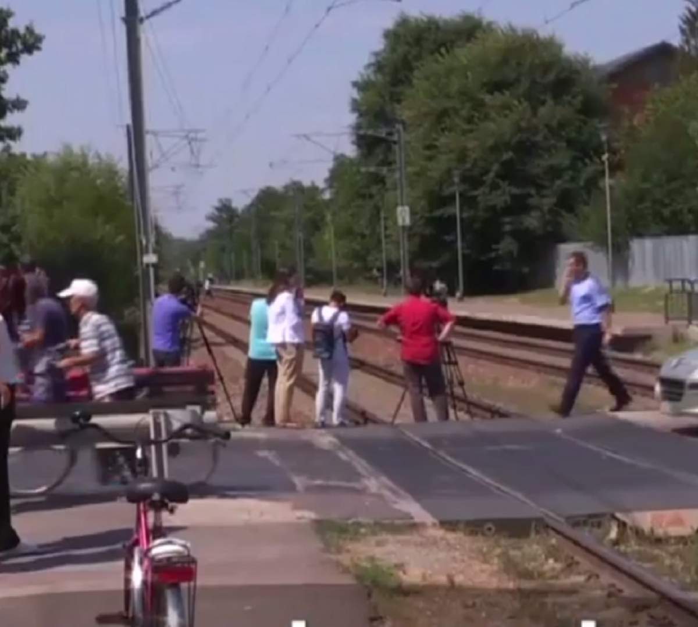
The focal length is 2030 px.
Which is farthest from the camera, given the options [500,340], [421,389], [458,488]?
[500,340]

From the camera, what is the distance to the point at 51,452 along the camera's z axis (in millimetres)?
14594

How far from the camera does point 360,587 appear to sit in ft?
34.8

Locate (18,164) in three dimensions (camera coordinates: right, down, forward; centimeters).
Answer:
(-1120, -504, 6881)

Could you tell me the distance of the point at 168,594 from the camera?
7.32 m

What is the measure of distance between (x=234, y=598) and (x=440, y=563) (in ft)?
5.83

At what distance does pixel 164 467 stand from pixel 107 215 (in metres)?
50.2

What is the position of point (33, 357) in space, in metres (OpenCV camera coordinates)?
(-2.40, 0.34, 15.44)

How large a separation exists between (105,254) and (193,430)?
45.0 m

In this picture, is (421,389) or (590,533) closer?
(590,533)

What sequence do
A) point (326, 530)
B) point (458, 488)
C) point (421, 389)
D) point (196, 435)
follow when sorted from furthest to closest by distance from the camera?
point (421, 389), point (458, 488), point (326, 530), point (196, 435)

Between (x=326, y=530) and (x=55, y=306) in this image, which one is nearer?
(x=326, y=530)

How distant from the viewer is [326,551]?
11961 mm

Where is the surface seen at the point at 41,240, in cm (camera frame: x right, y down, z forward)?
(-882, -209, 5806)

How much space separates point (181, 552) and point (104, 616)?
3.60ft

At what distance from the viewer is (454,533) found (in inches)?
510

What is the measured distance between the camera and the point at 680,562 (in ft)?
39.0

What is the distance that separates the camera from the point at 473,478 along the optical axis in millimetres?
16000

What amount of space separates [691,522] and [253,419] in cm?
1577

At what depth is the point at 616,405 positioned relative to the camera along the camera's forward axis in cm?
2278

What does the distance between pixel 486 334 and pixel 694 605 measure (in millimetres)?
41008

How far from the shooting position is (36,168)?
220 ft

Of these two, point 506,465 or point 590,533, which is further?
point 506,465
